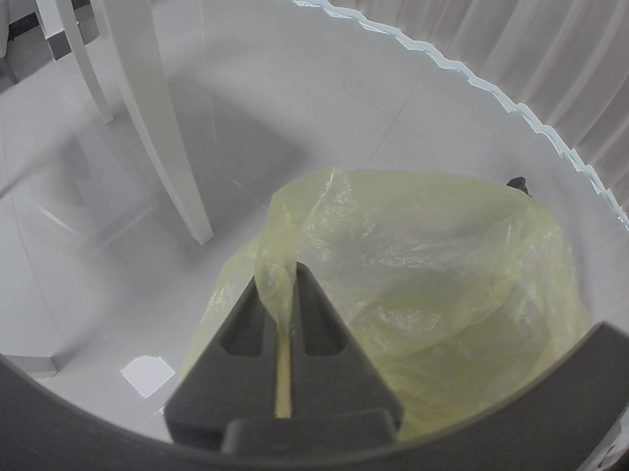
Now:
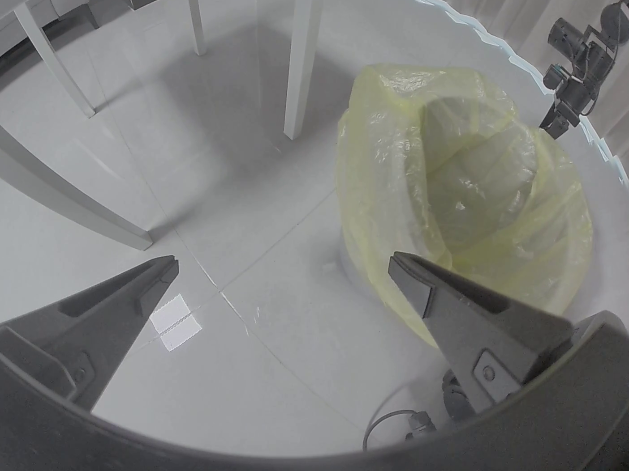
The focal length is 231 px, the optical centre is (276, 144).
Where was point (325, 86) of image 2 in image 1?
[251, 157]
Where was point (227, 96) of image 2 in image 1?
[130, 181]
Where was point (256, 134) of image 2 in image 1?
[159, 237]
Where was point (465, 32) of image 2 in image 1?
[419, 60]
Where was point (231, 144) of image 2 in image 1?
[130, 252]
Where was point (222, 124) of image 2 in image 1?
[120, 223]
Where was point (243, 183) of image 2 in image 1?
[143, 307]
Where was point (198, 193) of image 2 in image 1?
[95, 317]
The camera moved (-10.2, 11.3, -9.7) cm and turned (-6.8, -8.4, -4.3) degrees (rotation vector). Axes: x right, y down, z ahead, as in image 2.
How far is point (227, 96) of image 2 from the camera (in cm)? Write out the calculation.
Same point in image 1: (130, 181)
Lens distortion: too large to triangulate
Depth ≈ 51.8 cm
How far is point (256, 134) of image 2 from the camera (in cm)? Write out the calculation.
Same point in image 1: (159, 237)
Lens distortion: too large to triangulate
Depth ≈ 46.1 cm
